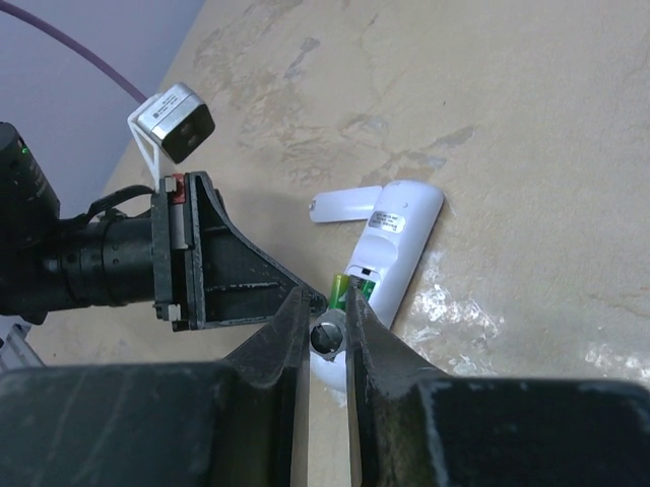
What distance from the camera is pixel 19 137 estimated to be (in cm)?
20.7

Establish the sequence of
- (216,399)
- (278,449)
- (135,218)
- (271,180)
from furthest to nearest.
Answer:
(271,180)
(135,218)
(278,449)
(216,399)

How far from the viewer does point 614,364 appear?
0.180 m

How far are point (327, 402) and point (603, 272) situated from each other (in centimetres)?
17.4

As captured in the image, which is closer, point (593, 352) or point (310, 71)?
point (593, 352)

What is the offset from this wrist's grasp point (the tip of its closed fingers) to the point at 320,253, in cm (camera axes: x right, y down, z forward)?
(-0.8, -1.5, 16.1)

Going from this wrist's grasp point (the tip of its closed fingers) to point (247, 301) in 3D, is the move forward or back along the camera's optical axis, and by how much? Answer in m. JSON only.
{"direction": "forward", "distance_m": 0.098}

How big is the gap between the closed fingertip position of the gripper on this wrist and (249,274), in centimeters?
11.3

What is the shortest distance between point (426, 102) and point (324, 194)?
105mm

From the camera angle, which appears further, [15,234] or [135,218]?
[135,218]

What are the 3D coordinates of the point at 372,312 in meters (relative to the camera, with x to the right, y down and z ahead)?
(0.011, 0.018, 0.116)

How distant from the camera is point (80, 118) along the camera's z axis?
0.611 meters

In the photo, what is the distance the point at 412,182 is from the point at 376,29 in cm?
20.3

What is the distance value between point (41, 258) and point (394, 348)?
0.239 m

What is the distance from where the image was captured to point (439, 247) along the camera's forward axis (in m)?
0.253

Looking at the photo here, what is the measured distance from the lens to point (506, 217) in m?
0.236

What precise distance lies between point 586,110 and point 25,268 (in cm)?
34.2

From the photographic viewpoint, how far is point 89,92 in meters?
0.615

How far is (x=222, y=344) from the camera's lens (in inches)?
13.14

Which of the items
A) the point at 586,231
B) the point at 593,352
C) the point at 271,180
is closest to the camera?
the point at 593,352

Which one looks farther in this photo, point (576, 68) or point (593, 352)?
point (576, 68)

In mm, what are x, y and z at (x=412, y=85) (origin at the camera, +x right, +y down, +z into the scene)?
(65, -133, 322)

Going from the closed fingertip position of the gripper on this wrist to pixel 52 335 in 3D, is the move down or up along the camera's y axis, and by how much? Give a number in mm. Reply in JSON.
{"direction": "down", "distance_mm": 98}

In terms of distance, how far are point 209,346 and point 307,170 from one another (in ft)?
0.574

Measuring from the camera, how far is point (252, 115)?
45.1cm

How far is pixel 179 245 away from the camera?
242 mm

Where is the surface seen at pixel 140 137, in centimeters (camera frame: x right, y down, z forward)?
(-12.0, -7.0, 24.7)
